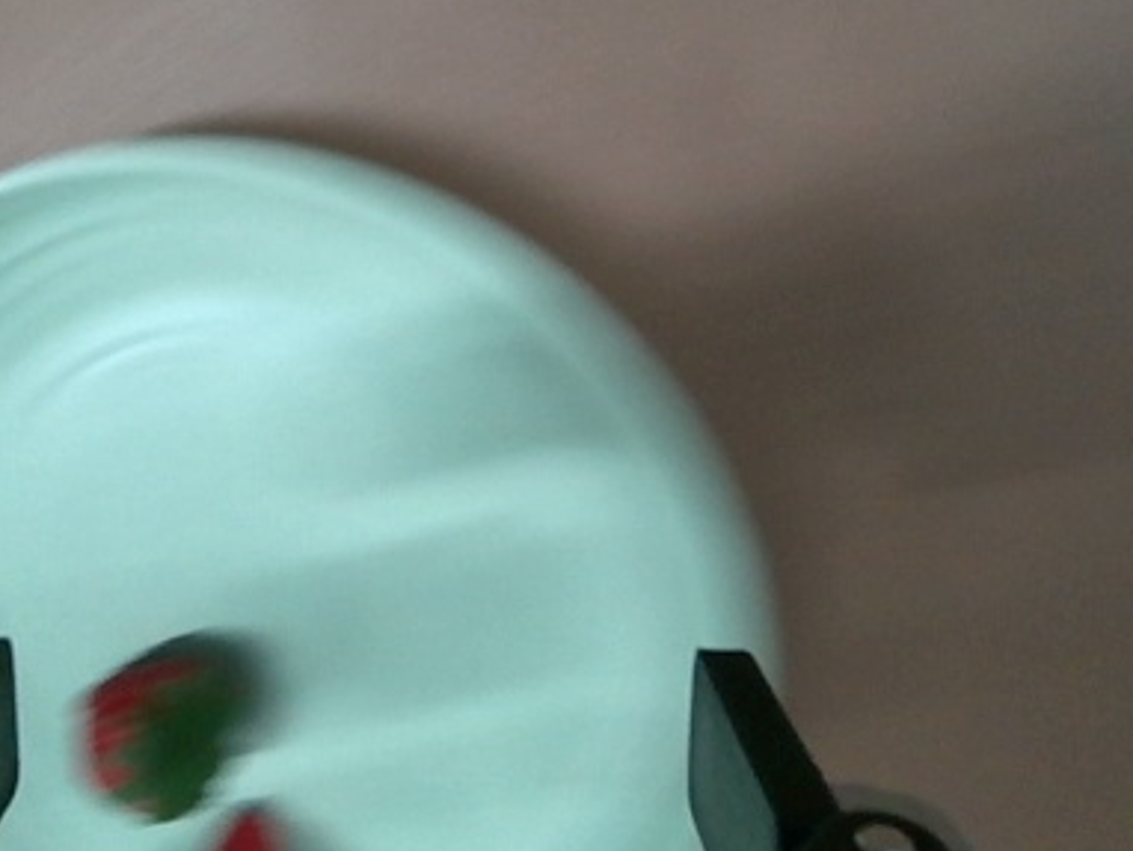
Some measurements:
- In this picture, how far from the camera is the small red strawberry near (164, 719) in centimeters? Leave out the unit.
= 23.5
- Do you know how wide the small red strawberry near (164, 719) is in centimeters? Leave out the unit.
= 2.9
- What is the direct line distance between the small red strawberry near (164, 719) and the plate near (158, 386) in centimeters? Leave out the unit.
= 7.0
